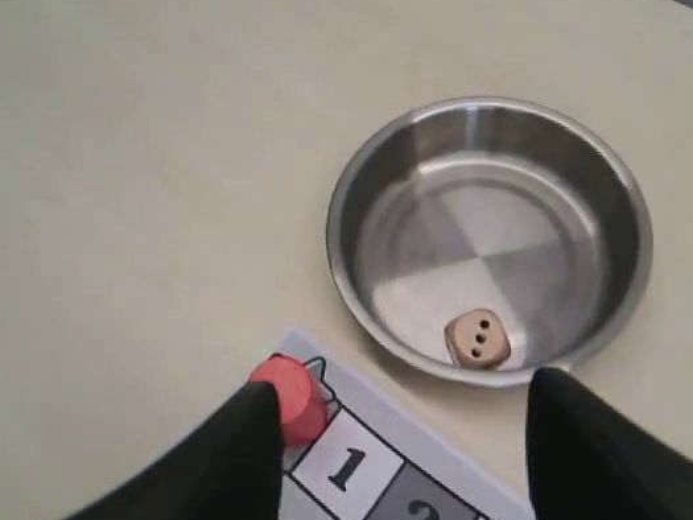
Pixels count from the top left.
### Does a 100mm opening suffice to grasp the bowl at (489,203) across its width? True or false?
false

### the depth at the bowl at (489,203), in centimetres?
41.4

